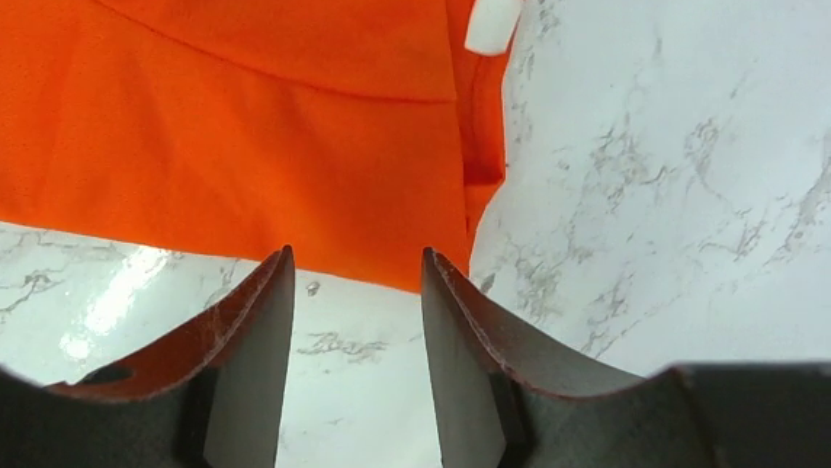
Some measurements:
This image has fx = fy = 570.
Does the orange cloth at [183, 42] lie left or right of the jaws? left
How far off is the orange cloth from whoever took this picture? In millimeters, please. around 199 mm
